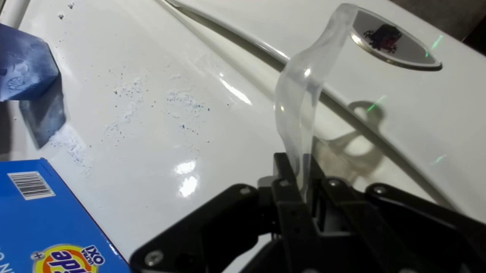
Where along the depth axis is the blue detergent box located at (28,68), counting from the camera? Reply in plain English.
The blue detergent box located at (28,68) sits about 28.6 centimetres away.
